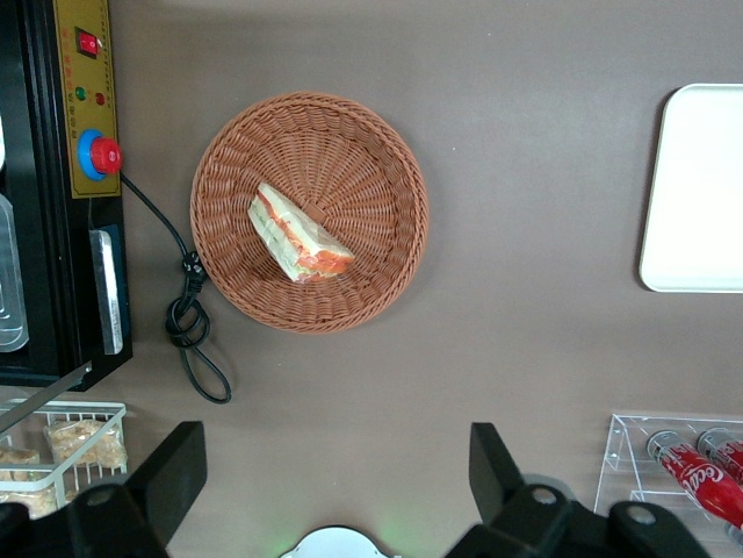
the depth at the basket? Give it in mm.
570 mm

I need the width of the basket. Give it in mm.
291 mm

Say how far the sandwich at pixel (296, 236) is from the basket at pixel (348, 145). Give it in mm.
148 mm

How far does the sandwich lie from the point of view of this shot? Give it in mm.
507 mm

